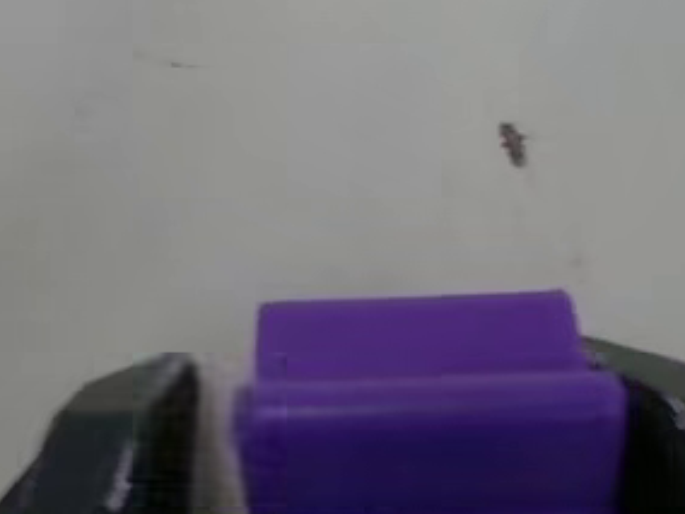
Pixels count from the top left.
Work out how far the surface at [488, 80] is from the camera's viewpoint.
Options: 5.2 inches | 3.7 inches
5.2 inches
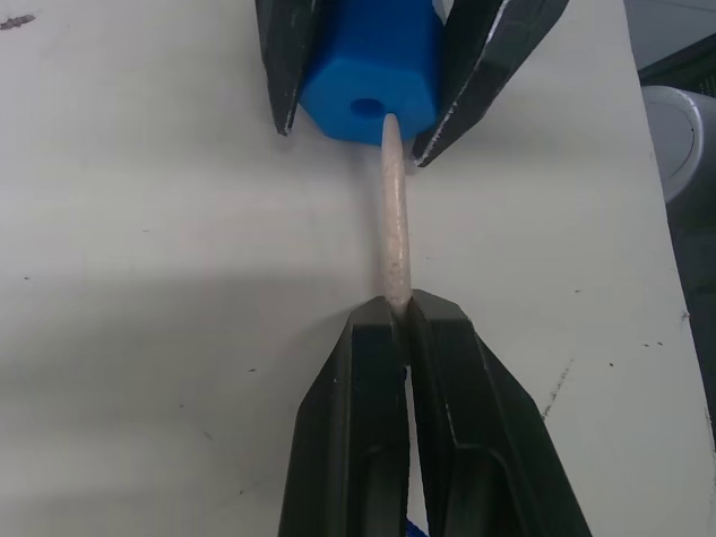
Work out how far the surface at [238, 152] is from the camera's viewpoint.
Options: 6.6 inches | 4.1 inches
4.1 inches
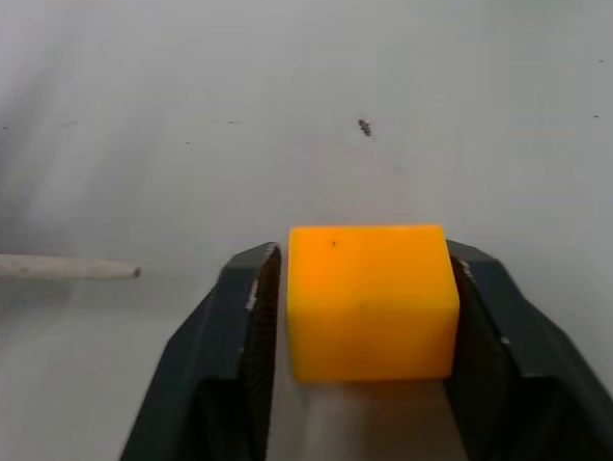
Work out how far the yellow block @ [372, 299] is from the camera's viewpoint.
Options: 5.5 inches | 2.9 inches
2.9 inches
